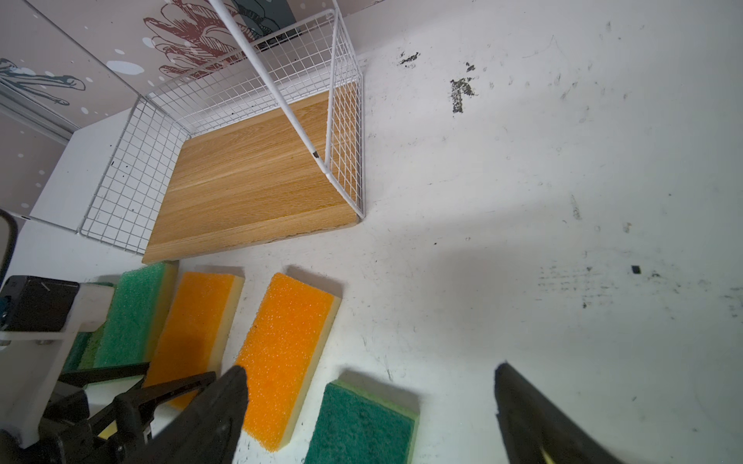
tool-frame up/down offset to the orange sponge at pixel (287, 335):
Down: 9.3 cm.
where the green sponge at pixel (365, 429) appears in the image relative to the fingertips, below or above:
Below.
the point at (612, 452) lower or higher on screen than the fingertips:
Lower.
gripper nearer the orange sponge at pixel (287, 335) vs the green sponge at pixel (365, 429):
The green sponge.
